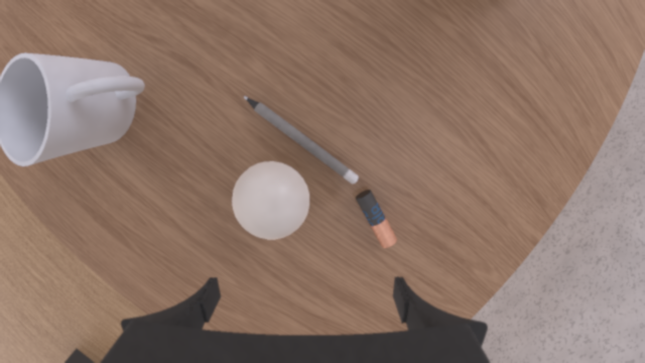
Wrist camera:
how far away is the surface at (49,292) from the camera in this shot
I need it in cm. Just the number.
116.3

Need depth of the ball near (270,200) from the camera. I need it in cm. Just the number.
19.7

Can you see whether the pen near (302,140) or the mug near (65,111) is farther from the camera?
pen

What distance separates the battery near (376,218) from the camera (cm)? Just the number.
24.4

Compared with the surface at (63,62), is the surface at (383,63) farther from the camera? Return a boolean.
true

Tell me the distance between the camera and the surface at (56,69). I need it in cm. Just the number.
14.0

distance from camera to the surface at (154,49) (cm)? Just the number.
22.3

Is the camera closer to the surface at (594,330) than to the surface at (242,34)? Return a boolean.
false

